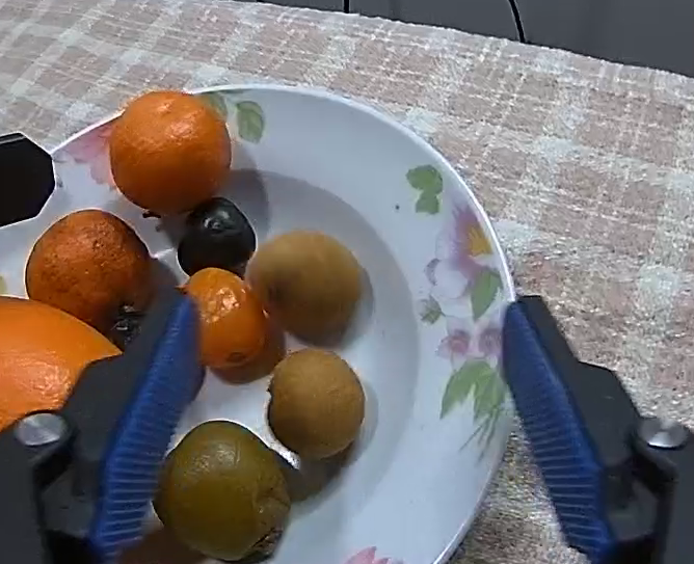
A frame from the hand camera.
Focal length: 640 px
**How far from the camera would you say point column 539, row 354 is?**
10.2 cm or so.

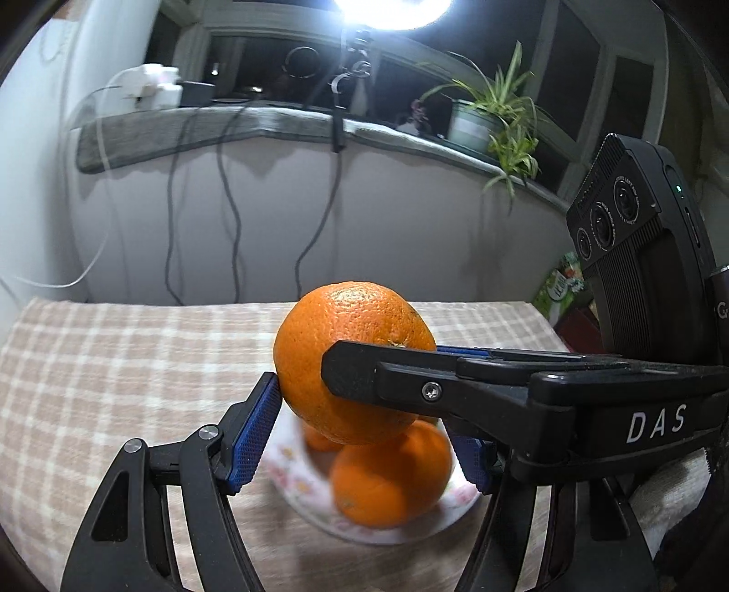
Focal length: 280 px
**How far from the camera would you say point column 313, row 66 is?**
81.9 cm or so.

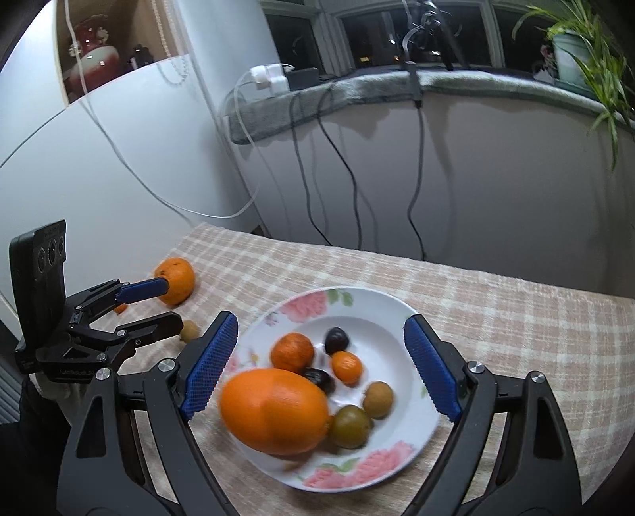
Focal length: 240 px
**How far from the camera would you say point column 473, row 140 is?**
27.9 cm or so.

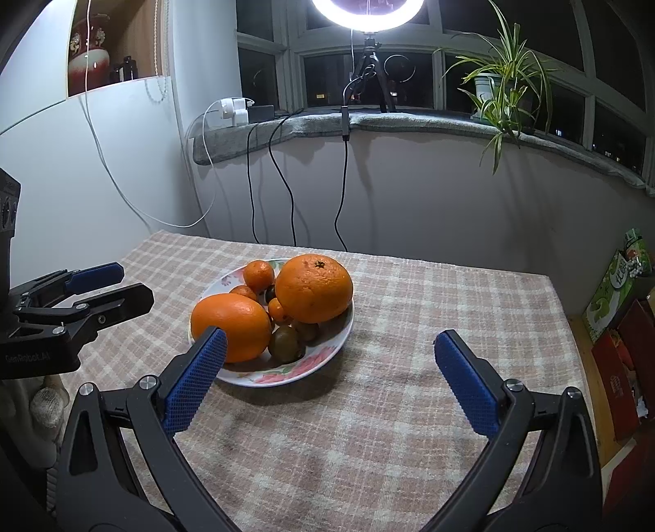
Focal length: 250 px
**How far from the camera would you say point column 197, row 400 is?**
7.4 cm or so.

